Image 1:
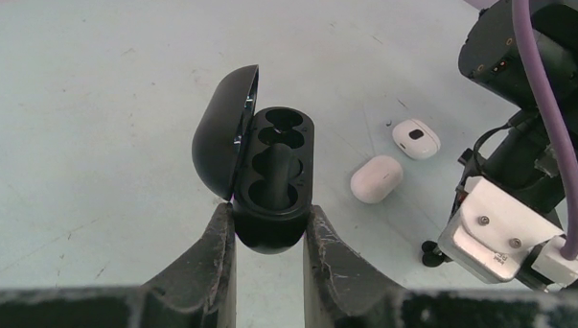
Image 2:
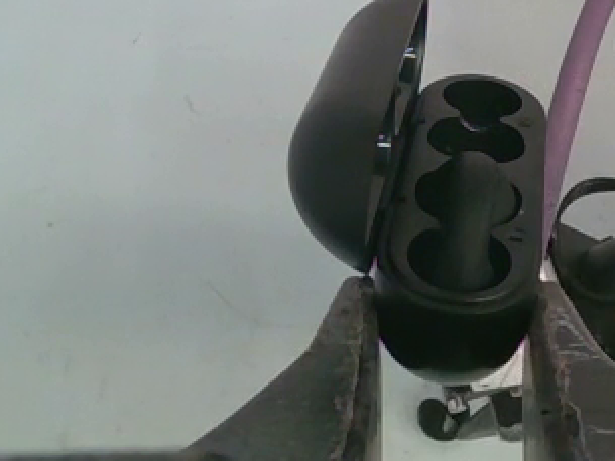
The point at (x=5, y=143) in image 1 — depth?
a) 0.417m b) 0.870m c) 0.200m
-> a
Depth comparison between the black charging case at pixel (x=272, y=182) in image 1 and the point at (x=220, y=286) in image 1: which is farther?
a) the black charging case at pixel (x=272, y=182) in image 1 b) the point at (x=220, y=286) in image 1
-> a
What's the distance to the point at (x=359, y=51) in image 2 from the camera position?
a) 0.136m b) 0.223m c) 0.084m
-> a
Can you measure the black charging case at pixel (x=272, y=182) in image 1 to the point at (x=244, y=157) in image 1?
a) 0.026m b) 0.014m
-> b
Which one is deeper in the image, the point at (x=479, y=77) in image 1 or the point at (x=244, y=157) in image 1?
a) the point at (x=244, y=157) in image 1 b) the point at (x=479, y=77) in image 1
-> b
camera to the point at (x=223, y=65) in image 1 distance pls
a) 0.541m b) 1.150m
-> a
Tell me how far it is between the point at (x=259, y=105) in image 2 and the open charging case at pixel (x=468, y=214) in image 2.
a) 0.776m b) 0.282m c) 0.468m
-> c
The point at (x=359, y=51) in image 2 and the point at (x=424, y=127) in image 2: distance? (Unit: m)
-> 0.016m.
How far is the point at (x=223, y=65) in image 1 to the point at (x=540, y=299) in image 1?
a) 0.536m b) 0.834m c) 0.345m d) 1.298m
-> a
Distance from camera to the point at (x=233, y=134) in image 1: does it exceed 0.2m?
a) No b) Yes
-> a
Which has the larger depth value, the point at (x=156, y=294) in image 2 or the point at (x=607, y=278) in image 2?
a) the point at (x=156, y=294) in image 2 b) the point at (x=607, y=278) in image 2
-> a
